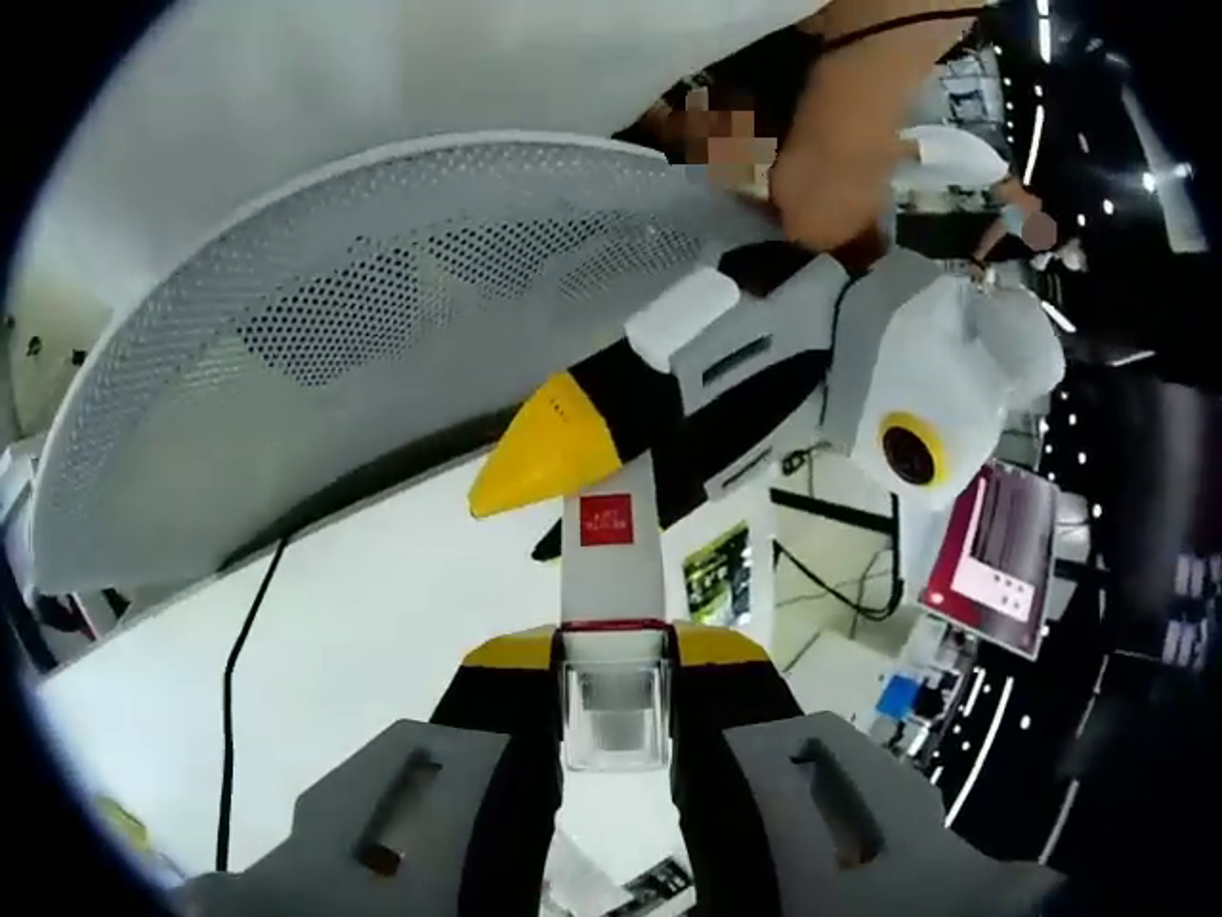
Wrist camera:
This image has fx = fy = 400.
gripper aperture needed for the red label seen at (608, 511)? It's about 1.5 centimeters across.
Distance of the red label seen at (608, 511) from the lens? Approximately 12.4 centimeters.
